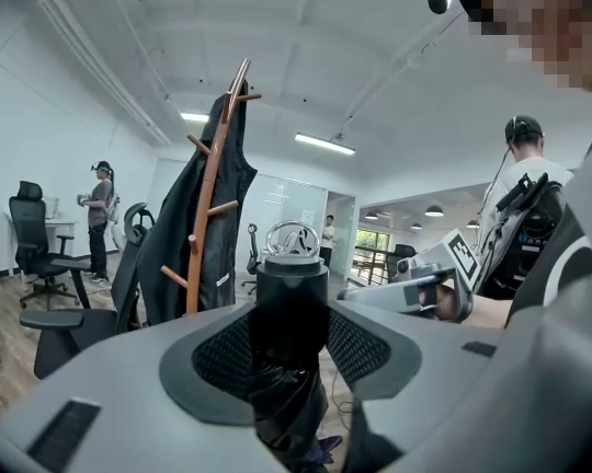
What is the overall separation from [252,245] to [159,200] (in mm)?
2593

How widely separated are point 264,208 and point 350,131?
8.853ft

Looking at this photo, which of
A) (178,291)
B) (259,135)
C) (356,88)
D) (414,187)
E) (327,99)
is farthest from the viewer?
(259,135)

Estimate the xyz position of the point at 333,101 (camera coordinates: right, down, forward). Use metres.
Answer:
(0.771, -2.605, 2.581)

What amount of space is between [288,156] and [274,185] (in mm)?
909

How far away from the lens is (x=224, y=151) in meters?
0.458

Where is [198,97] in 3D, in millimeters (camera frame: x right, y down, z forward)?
(-1936, -2773, 2346)

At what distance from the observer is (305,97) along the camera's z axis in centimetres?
260.0

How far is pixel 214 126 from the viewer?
0.414 meters

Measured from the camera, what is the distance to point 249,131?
138.92 inches

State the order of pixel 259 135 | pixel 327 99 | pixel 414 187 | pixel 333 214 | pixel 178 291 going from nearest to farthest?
pixel 178 291, pixel 327 99, pixel 414 187, pixel 259 135, pixel 333 214

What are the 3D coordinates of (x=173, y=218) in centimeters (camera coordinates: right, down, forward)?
(-37.0, -5.0, 42.6)

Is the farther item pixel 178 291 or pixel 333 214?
pixel 333 214

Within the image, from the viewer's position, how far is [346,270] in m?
4.475

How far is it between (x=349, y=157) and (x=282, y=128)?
1914mm

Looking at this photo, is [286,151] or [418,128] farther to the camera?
[286,151]

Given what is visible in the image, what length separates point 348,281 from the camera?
4.372 meters

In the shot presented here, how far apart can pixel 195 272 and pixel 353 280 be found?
455.8cm

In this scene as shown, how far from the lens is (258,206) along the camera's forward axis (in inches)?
148.40

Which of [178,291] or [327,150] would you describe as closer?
[178,291]

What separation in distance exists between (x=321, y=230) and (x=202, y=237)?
3.921 metres

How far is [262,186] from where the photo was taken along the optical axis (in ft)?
12.424

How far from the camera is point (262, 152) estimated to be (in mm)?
3782
